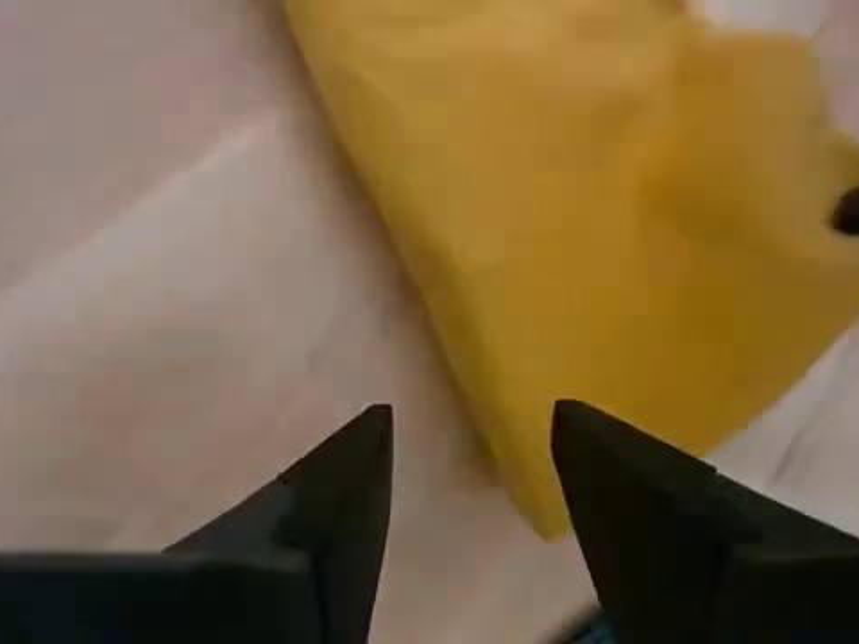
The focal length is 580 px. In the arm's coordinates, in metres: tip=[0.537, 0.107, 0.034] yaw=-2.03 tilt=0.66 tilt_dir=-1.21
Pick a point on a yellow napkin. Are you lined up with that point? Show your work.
Yellow napkin: pixel (607, 163)
Where the gripper would land if lowered vertically: (424, 423)
Error right in the picture ≈ 0.047 m
Error up in the picture ≈ 0.065 m
Picture right, in the arm's axes = (cos(yaw), sin(yaw)) = (cos(-2.03), sin(-2.03)) = (-0.443, -0.896)
Picture up, in the arm's axes = (-sin(yaw), cos(yaw)) = (0.896, -0.443)
Move = error right × picture right + error up × picture up = 0.047 × (-0.443, -0.896) + 0.065 × (0.896, -0.443) = (0.037, -0.071) m
Goal = tip + move = (0.537, 0.107) + (0.037, -0.071) = (0.574, 0.036) m
Distance to move = √(0.037² + (-0.071)²) = 0.080 m
Lined up (within 0.02 m)? 0.080 ≥ 0.02, so no
